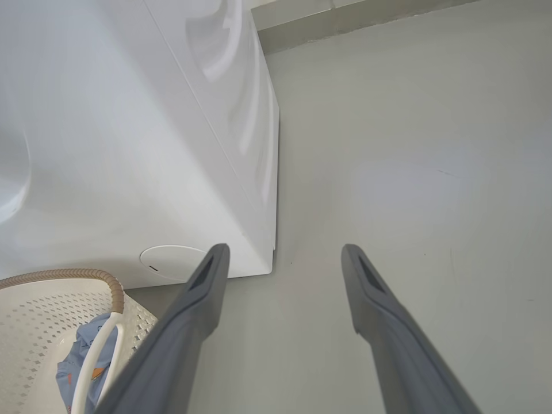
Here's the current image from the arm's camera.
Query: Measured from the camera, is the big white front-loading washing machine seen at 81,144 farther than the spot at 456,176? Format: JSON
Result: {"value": false}
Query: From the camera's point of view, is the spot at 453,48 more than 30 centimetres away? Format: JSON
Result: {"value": true}
